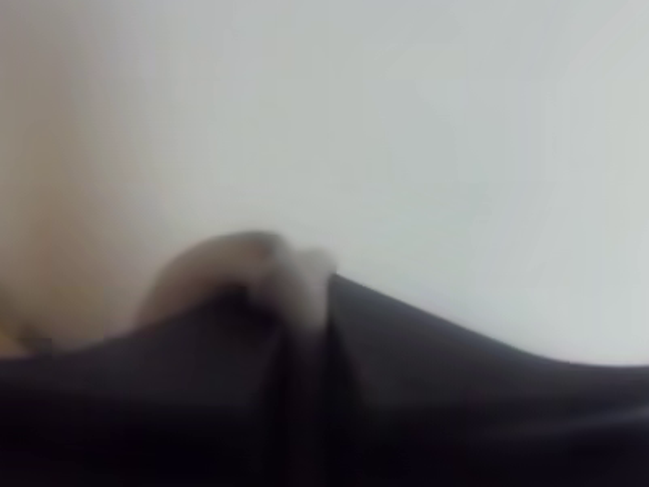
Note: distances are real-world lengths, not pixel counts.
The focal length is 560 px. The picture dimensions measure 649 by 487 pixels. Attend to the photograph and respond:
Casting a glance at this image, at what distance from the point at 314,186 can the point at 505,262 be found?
0.21 m

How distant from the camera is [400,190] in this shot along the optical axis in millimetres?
528

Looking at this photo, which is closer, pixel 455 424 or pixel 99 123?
pixel 455 424

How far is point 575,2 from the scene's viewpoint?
0.41 meters

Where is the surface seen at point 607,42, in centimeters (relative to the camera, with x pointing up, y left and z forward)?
(16.2, -24.5, 40.9)

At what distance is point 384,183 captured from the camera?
1.751 ft

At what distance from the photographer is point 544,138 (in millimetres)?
457

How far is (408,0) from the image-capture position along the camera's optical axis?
47.5 cm

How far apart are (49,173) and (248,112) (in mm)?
383

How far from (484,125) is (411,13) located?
124 mm

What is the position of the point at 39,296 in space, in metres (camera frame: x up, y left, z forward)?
(-0.106, 0.472, 0.845)

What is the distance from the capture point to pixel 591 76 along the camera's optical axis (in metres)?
0.42

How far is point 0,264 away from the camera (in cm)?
89.5

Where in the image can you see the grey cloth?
(222, 269)

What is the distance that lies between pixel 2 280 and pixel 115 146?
43.8 centimetres

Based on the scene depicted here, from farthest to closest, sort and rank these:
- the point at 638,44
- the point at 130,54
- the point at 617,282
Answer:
the point at 130,54
the point at 617,282
the point at 638,44

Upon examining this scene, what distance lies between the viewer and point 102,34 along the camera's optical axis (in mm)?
658

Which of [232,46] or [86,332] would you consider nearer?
[232,46]
